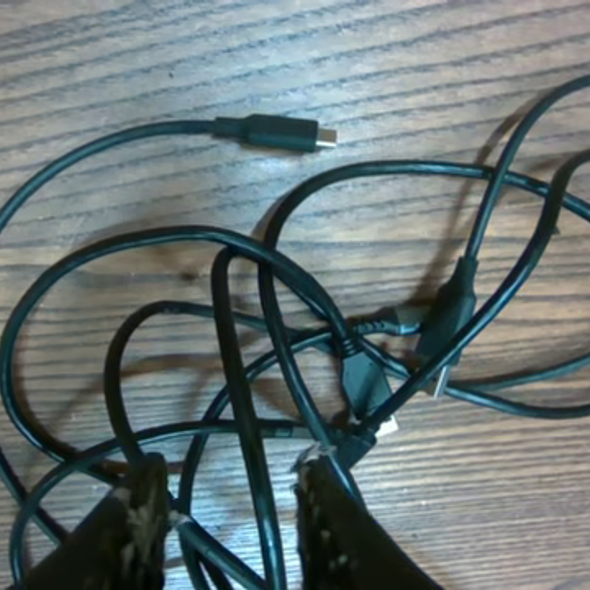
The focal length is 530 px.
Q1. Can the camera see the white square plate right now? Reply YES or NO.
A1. NO

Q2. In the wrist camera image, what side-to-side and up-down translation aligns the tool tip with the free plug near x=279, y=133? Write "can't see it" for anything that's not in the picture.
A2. 1.4 cm right, then 4.2 cm up

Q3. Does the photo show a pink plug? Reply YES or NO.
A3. NO

